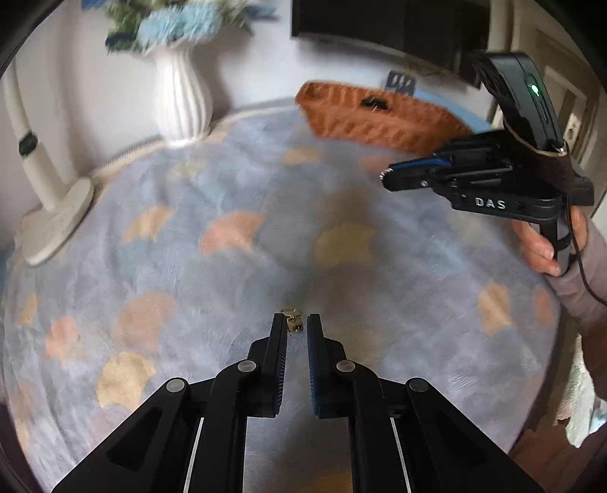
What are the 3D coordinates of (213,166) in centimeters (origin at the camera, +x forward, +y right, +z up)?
(25.6, -10.3, 11.3)

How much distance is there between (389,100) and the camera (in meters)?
0.352

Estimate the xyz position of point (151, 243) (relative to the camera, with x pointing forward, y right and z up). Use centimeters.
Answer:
(18.1, -13.1, 1.4)

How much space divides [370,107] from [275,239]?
0.935 feet

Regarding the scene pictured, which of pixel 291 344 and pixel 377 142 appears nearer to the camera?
pixel 291 344

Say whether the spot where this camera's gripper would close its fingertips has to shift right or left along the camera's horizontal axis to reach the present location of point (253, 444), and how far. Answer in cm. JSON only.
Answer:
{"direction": "left", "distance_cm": 2.4}

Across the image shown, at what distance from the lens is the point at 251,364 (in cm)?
7.8

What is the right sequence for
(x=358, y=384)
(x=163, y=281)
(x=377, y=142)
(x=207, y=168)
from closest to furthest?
(x=358, y=384) < (x=163, y=281) < (x=207, y=168) < (x=377, y=142)

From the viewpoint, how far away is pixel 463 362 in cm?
12.2

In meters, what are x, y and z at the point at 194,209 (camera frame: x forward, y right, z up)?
(0.208, -0.100, 0.048)

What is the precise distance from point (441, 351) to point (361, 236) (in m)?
0.112

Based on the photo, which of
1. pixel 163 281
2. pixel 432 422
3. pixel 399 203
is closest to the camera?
pixel 432 422

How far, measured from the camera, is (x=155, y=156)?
0.275 meters

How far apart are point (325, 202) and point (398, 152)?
17.9 cm

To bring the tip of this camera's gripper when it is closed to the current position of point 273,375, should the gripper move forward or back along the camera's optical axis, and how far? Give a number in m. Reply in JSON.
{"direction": "back", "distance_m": 0.055}

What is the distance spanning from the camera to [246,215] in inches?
7.96

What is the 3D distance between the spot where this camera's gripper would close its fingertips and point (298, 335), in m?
0.015

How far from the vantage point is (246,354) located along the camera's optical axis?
13.0cm

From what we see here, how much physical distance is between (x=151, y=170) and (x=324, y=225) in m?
0.245

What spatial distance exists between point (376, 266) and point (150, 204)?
0.233 meters

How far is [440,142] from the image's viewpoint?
25.5 centimetres

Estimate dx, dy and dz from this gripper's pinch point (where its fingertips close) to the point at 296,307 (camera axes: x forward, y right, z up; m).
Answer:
(0.020, -0.001, 0.003)

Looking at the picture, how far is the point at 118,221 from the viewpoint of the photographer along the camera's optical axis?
19.8 centimetres

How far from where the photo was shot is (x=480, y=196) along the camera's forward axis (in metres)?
0.102

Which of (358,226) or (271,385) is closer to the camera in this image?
(271,385)

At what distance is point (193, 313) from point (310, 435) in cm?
10.7

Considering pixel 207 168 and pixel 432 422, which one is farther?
pixel 207 168
